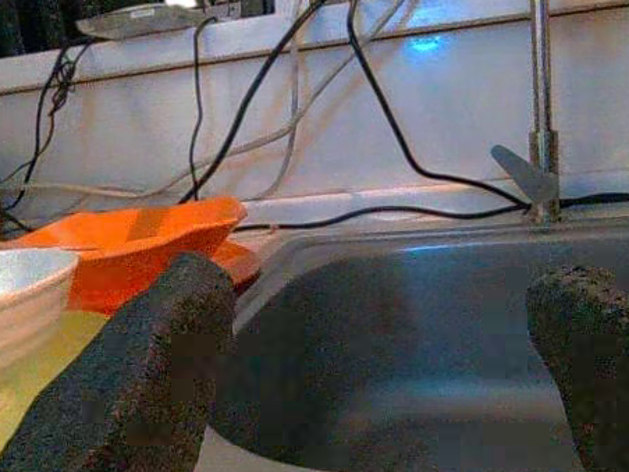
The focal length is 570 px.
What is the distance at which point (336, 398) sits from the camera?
20.54 inches

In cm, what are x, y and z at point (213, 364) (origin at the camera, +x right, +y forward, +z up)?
(-1.7, 9.5, -2.1)

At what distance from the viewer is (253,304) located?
17.05 inches

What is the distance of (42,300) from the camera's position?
0.261 meters

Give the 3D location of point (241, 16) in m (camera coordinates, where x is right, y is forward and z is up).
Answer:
(-0.086, 0.671, 0.261)

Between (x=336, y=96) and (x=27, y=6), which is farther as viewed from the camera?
(x=27, y=6)

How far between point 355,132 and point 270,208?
13.1 cm

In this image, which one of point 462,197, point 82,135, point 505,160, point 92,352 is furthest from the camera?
point 82,135

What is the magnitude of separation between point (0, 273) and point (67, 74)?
0.404 meters

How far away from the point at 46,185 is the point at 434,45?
505 millimetres

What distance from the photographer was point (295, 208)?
644 millimetres

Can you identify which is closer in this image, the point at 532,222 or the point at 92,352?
the point at 92,352

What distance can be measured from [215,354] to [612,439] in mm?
62

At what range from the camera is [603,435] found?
7.9cm

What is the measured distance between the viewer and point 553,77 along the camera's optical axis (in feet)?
1.795

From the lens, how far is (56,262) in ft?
1.016

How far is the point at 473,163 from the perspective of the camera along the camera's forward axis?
23.16 inches

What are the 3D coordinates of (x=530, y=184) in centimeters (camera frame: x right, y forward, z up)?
(19.9, 50.3, 4.7)

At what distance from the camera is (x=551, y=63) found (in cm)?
54.4

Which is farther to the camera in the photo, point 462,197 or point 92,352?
point 462,197

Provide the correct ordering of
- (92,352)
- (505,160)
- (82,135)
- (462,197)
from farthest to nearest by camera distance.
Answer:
1. (82,135)
2. (462,197)
3. (505,160)
4. (92,352)

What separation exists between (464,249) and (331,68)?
0.237 m

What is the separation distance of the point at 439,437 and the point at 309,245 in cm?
22.1
